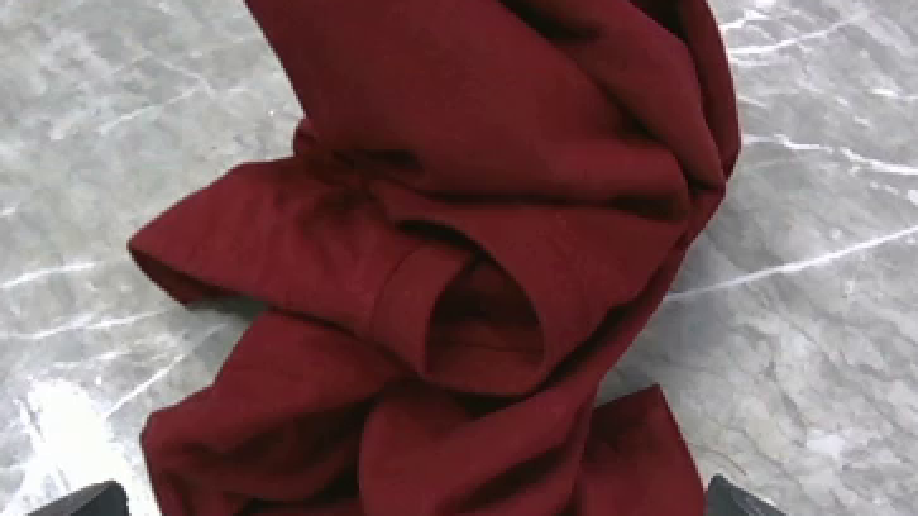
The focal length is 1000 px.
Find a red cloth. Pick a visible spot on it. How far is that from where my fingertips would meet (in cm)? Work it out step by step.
Where the fingertips would meet: at (409, 510), depth: about 14.9 cm
Red cloth: at (517, 140), depth: about 28.8 cm
Forward = object depth - fingertip depth = 28.8 - 14.9 = 13.9 cm
Right of the fingertips: about 2.6 cm
Down from the fingertips: about -9.0 cm
Straight-line distance = sqrt(forward^2 + right^2 + down^2) = sqrt(13.9^2 + 2.6^2 + (-9.0)^2) = 16.8 cm
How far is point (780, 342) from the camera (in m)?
0.356
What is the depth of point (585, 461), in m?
0.329
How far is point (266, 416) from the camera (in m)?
0.306
